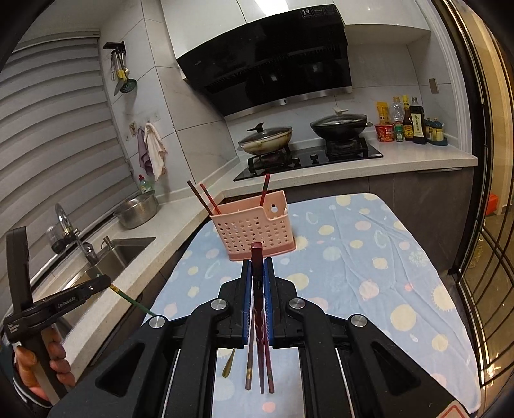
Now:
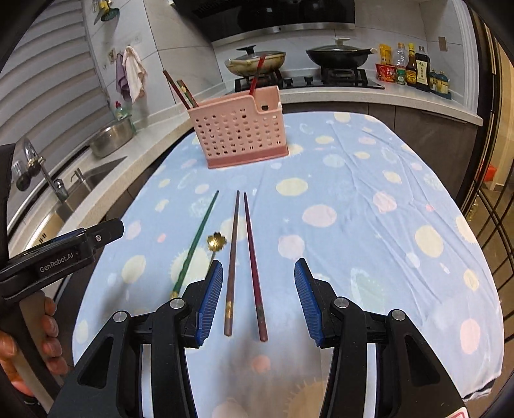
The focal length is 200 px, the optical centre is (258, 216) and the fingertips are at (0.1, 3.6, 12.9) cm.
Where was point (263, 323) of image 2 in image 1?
[272, 381]
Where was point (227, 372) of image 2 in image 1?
[245, 411]
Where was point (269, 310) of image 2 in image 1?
[276, 374]
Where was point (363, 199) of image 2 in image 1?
[350, 290]
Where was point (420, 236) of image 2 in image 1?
[395, 315]
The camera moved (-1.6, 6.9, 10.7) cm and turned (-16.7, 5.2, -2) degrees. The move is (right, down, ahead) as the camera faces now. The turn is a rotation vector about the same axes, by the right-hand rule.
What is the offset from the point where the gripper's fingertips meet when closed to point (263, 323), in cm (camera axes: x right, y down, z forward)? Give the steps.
Same point in image 1: (272, 381)
Lens distortion: too large to triangulate
Depth by eye: about 18.3 cm
Right of the camera: about 0.6 cm
Down from the camera: about 11.0 cm
Offset = (right, down, depth) - fingertips = (0.6, 11.0, 18.3) - (0.1, 3.6, 12.9) = (0.5, 7.4, 5.4) cm
Between the fingers? no
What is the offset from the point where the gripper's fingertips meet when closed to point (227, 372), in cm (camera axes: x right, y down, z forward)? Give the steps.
Same point in image 1: (245, 411)
Lens distortion: too large to triangulate
Depth by eye: about 15.0 cm
Right of the camera: about -3.1 cm
Down from the camera: about 15.4 cm
Offset = (right, down, depth) - fingertips = (-3.1, 15.4, 15.0) - (0.1, 3.6, 12.9) = (-3.2, 11.8, 2.1) cm
Between the fingers? no
